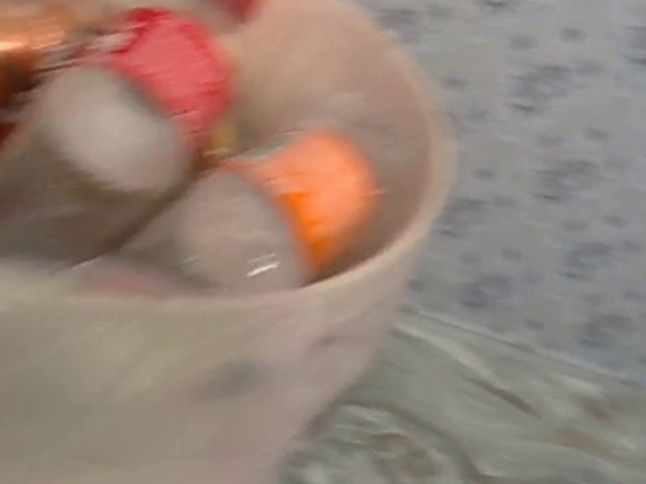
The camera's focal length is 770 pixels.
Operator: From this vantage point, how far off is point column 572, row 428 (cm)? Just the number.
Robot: 65
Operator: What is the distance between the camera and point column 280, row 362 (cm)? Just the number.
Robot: 23
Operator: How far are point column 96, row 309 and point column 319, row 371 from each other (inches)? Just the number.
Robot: 3
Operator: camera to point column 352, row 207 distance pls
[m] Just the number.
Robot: 0.27
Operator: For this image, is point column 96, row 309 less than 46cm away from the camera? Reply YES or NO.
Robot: YES
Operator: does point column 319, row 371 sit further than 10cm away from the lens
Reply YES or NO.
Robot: YES
